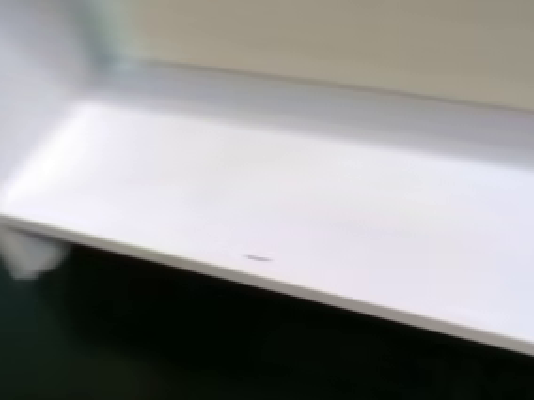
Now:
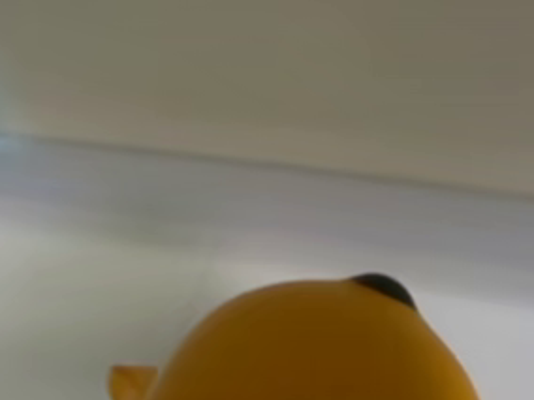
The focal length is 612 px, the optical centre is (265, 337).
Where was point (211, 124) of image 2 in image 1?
[258, 51]
